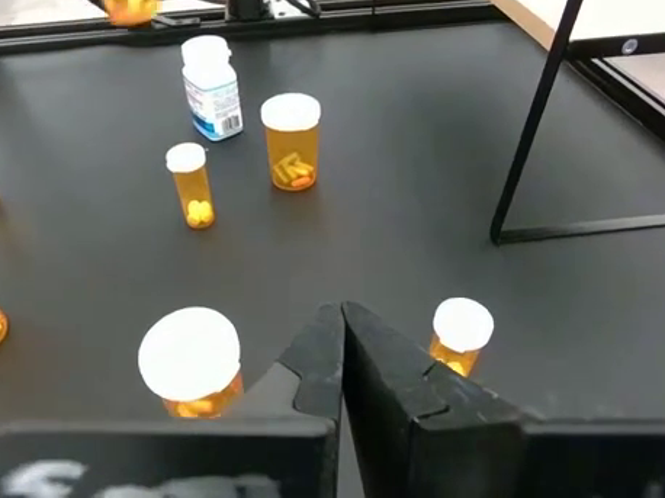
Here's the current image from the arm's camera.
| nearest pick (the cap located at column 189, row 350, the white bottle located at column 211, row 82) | The cap. |
